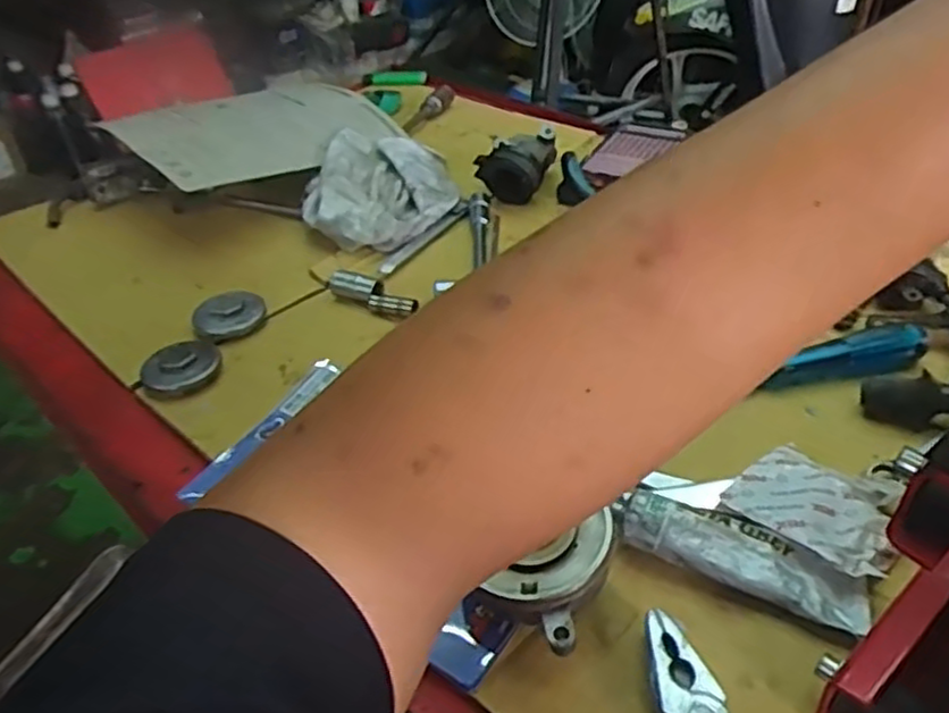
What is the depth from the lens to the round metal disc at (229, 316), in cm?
59.6
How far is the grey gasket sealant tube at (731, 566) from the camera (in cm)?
38.6
